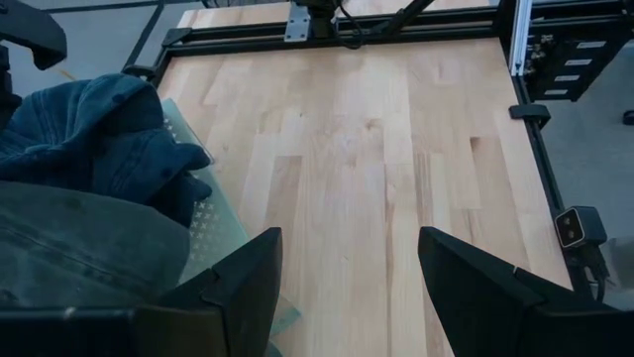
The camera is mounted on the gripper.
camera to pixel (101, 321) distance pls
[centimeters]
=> 3.5 cm
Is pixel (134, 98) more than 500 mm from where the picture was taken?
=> no
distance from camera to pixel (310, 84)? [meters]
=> 0.649 m
